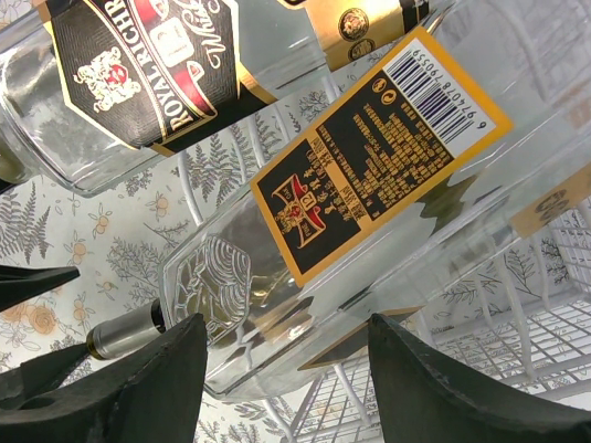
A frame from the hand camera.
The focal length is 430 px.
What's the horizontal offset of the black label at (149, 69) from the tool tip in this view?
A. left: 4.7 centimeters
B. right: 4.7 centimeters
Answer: A
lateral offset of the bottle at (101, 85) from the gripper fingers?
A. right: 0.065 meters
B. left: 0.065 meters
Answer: B
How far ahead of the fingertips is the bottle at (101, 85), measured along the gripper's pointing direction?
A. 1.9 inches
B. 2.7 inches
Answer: B
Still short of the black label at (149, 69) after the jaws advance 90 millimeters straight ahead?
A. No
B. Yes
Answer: A
